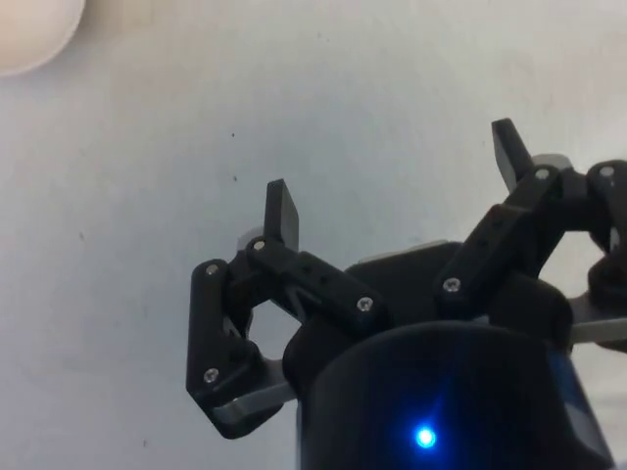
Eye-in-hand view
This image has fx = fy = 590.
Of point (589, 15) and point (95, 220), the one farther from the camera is point (95, 220).
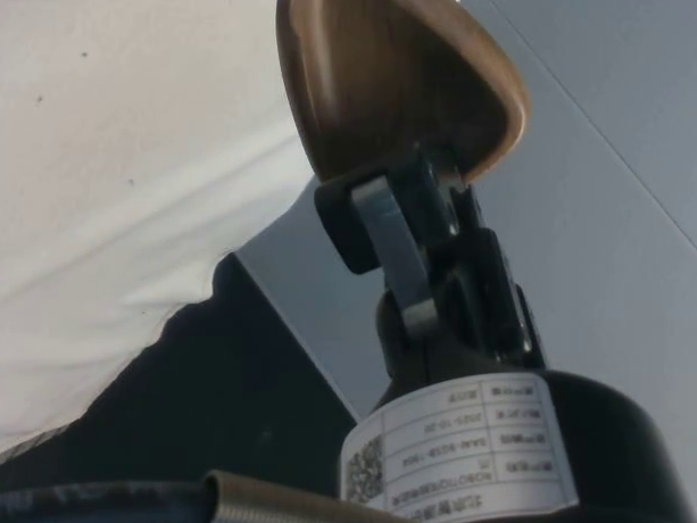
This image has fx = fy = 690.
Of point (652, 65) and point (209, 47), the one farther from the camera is point (652, 65).
